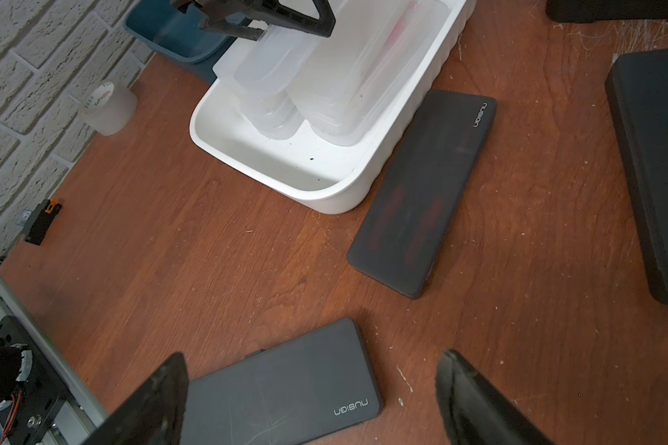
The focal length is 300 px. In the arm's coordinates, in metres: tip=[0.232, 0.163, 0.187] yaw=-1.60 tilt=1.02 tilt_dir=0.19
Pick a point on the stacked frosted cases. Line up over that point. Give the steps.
Stacked frosted cases: pixel (338, 87)
Spot straight below the gripper: (390, 377)
Error right in the image ≈ -0.015 m
Error up in the image ≈ 0.234 m
Image right, in the arm's axes = (cos(yaw), sin(yaw)) = (cos(-1.60), sin(-1.60)) = (-0.029, -1.000)
Image up, in the arm's axes = (-sin(yaw), cos(yaw)) = (1.000, -0.029)
Move = error right × image right + error up × image up = -0.015 × (-0.029, -1.000) + 0.234 × (1.000, -0.029) = (0.234, 0.008) m
Goal = tip + move = (0.232, 0.163) + (0.234, 0.008) = (0.466, 0.171) m
Length of the move = √(0.234² + 0.008²) = 0.234 m
Lined up before moving (within 0.02 m)? 0.234 ≥ 0.02, so no
